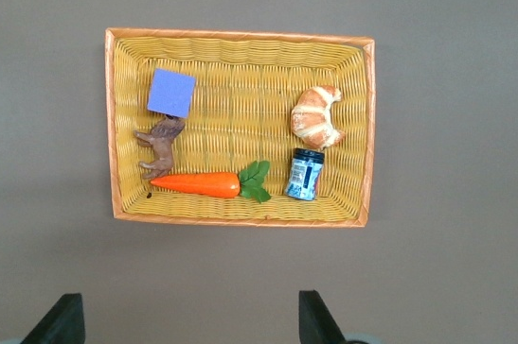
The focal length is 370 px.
- Tell me how to nudge the arm so it's aiming right at the croissant.
[1] left 15.8 cm and up 8.7 cm
[2] right 15.8 cm and up 8.7 cm
[3] right 15.8 cm and down 8.7 cm
[4] left 15.8 cm and down 8.7 cm
- [2]
- left or right to line up w/ the carrot at [226, 185]?
[1] right
[2] left
- [1]
- If we only count the gripper's forward direction, how far is the croissant from the fingertips?
[1] 40.6 cm
[2] 59.6 cm
- [1]
